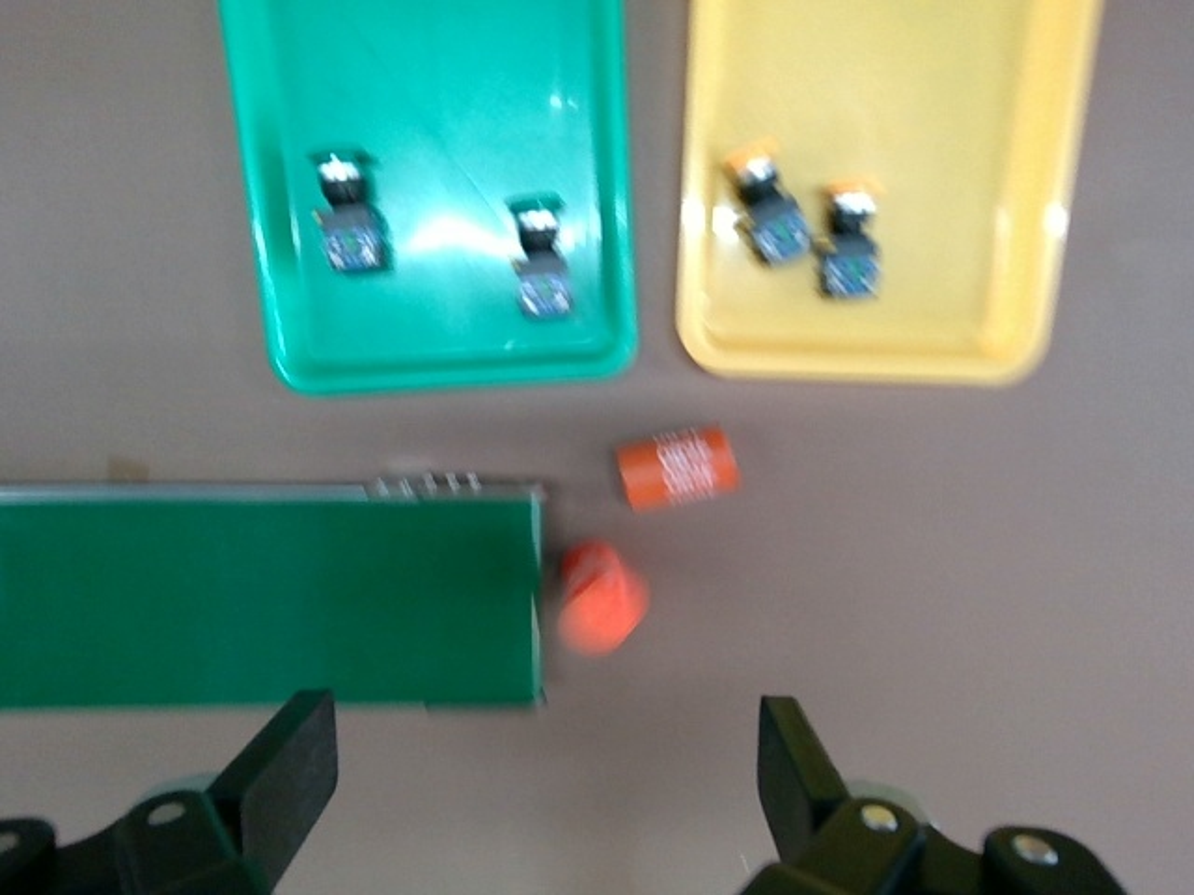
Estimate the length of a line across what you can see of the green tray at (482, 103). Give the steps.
Physical size ≈ 25.0 cm
Opposite edges: (249, 198), (628, 182)
Size in the image = √((628 − 249)² + (198 − 182)²) = 379 px
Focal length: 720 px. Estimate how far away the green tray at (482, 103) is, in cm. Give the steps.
Distance from the camera = focal length × physical size / size in the image = 720 × 25.0 / 379 = 47.5 cm
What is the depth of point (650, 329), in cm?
52.6
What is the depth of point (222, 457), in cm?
52.8
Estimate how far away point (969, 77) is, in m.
0.499
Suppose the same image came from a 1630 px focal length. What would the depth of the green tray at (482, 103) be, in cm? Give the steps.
Distance from the camera = focal length × physical size / size in the image = 1630 × 25.0 / 379 = 107.5 cm
